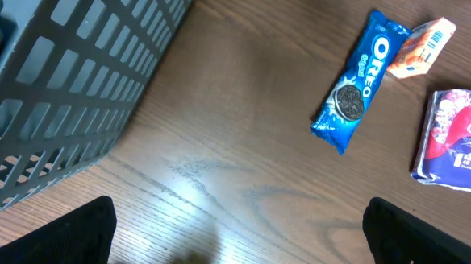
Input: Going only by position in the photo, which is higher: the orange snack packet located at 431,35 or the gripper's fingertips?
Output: the orange snack packet located at 431,35
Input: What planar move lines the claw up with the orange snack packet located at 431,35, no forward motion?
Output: right: 24.0 cm; up: 2.5 cm
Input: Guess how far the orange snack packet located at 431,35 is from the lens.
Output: ~32.2 cm
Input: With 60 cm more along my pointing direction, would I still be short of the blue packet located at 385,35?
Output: nope
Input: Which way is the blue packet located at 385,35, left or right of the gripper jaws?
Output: right
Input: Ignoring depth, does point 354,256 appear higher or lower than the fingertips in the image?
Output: lower
